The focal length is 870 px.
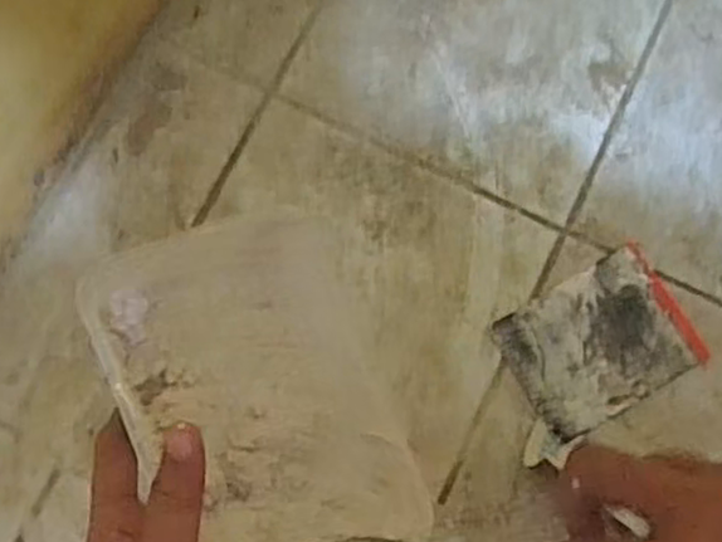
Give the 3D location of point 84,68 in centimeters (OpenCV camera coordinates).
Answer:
(-15.8, -11.6, 49.6)

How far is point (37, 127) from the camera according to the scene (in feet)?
1.572

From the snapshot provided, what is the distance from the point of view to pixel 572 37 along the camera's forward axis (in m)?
0.550

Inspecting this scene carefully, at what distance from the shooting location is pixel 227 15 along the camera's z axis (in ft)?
1.807

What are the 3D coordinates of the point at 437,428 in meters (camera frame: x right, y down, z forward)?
(0.043, 0.089, 0.500)

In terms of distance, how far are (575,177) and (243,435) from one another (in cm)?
26.2

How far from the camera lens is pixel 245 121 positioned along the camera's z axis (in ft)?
1.766

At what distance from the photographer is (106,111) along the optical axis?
0.539m

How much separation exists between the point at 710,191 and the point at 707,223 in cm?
2.0

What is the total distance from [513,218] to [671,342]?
0.115 m

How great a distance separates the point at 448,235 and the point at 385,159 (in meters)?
0.061

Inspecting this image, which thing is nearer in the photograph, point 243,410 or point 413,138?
point 243,410

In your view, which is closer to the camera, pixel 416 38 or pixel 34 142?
pixel 34 142

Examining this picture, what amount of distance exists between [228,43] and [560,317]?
0.871 feet

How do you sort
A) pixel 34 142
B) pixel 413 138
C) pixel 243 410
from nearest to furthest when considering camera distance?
pixel 243 410, pixel 34 142, pixel 413 138

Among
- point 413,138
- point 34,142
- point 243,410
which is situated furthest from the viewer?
point 413,138

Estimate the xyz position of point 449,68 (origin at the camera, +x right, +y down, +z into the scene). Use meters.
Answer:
(0.056, -0.127, 0.546)

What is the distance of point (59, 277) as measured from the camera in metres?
0.516

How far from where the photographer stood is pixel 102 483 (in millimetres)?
365

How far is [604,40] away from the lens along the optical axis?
0.549 metres

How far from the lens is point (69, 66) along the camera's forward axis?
1.576ft

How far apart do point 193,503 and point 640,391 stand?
0.924 feet
